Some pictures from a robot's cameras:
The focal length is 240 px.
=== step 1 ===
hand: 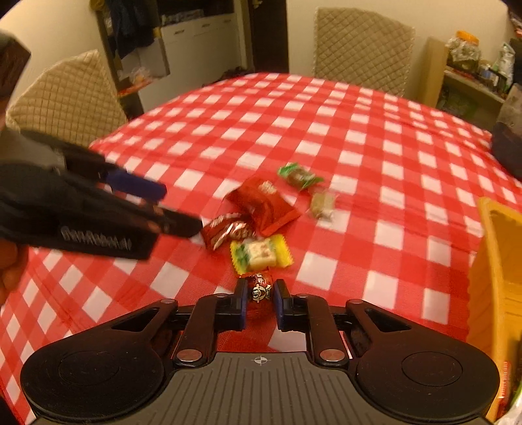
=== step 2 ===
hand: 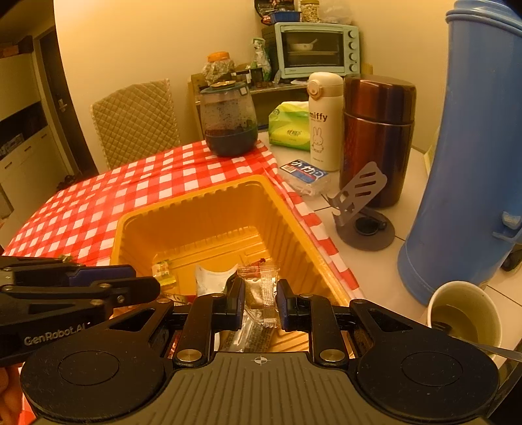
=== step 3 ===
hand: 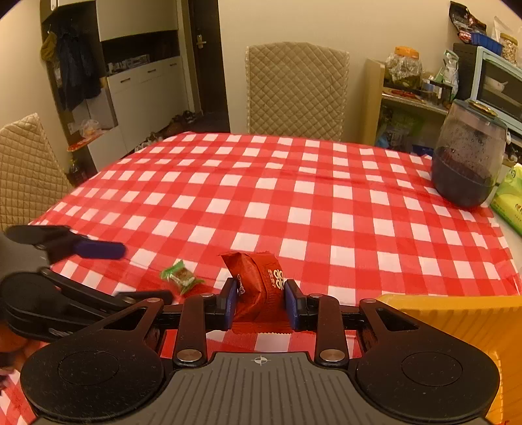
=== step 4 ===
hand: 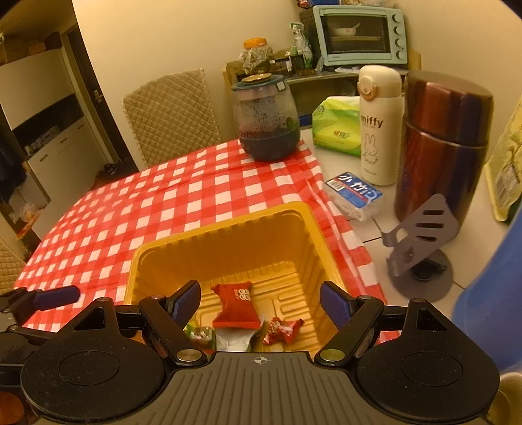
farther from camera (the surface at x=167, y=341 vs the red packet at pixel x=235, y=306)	red packet at pixel x=235, y=306
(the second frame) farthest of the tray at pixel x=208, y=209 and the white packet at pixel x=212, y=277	tray
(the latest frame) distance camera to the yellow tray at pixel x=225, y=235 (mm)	273
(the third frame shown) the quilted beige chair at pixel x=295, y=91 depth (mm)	895
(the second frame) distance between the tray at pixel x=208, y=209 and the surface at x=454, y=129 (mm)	301
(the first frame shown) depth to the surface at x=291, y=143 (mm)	302
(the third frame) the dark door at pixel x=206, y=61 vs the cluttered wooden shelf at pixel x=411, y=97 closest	cluttered wooden shelf
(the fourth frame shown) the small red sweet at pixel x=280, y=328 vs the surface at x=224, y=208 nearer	small red sweet at pixel x=280, y=328
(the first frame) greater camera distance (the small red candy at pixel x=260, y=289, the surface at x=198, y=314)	small red candy at pixel x=260, y=289
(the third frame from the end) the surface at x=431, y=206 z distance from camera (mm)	198
